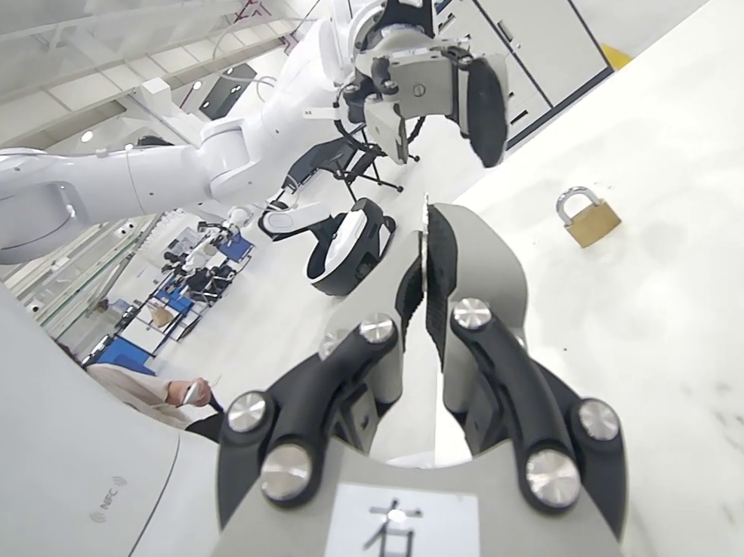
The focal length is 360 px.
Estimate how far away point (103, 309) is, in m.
4.632
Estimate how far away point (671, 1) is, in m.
2.072
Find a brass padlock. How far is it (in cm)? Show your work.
Pixel: (597, 220)
Endpoints: (566, 228), (602, 200)
Size in the image = √((602 − 566)² + (228 − 200)²) = 46 px
Actual size ≈ 4.1 cm
Distance = focal length × actual size / size in the image = 360 × 4.1 / 46 = 32.1 cm
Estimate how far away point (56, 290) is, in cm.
436.3
